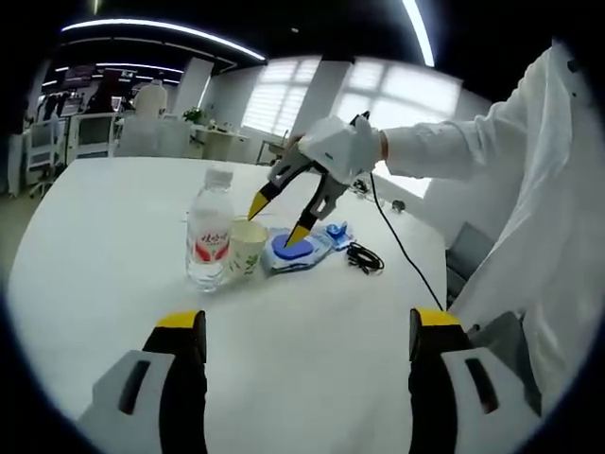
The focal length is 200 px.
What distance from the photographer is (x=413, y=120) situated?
2042 millimetres

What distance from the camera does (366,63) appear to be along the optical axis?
7.398ft

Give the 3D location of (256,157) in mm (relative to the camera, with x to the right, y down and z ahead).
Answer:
(-977, -1285, 3539)

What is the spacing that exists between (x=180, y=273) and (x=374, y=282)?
0.413 metres

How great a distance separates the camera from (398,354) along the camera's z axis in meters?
0.259

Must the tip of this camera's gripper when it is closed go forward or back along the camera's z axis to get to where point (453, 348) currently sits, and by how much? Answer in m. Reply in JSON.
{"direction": "back", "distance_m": 0.067}

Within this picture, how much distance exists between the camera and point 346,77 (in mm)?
2480

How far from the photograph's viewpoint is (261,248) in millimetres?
297

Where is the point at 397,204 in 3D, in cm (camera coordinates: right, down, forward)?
(78.3, -18.2, 162.6)

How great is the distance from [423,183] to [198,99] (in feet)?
19.801

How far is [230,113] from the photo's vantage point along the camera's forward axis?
434.2cm

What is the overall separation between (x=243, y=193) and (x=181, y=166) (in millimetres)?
333

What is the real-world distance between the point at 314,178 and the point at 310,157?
1288 mm

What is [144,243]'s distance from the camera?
26.9 centimetres

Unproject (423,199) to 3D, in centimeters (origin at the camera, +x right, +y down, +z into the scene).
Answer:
(138.5, -31.6, 209.3)

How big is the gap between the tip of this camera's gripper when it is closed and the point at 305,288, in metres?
0.237

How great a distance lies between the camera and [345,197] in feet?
4.075

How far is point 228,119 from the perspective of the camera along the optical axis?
4.380 m

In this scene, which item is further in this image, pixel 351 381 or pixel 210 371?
pixel 351 381

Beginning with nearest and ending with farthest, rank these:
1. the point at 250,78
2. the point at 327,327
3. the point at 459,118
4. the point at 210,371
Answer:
the point at 210,371 → the point at 327,327 → the point at 459,118 → the point at 250,78

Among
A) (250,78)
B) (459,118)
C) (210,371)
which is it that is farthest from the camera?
(250,78)

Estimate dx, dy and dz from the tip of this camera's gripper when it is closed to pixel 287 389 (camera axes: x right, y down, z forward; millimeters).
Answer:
(-21, 135, 45)

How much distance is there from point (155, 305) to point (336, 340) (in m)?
0.261

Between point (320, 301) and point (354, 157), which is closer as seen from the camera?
point (354, 157)

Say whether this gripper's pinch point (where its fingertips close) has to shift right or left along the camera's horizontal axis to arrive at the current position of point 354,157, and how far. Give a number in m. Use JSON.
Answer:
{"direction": "right", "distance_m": 0.051}

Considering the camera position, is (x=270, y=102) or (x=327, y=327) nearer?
(x=327, y=327)

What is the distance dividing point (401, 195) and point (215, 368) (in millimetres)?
2503
